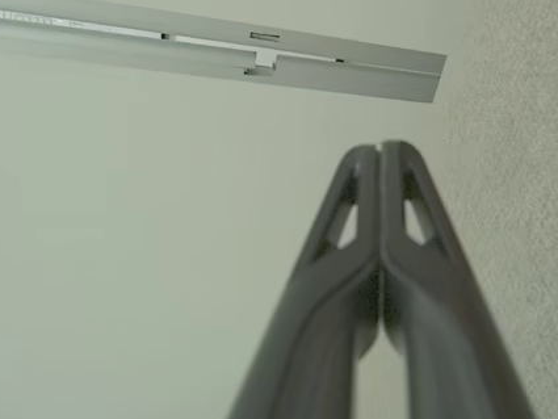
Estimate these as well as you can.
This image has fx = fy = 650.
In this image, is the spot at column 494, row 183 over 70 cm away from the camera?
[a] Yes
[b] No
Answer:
b
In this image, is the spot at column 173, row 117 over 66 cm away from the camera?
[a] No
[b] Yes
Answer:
b
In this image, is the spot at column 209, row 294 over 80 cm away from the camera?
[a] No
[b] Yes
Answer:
b
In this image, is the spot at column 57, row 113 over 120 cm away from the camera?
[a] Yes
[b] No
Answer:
b
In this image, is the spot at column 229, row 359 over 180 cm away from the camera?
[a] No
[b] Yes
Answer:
a
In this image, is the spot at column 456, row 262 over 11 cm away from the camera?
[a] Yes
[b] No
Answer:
b
